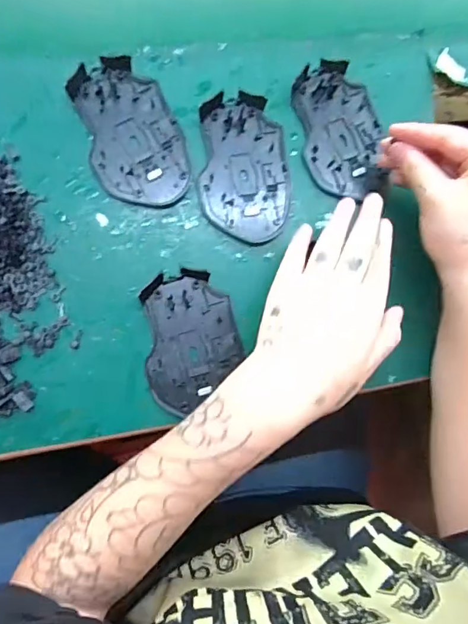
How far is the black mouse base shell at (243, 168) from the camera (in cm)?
37.0
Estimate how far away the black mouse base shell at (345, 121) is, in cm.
38.6
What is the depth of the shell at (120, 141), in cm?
35.9
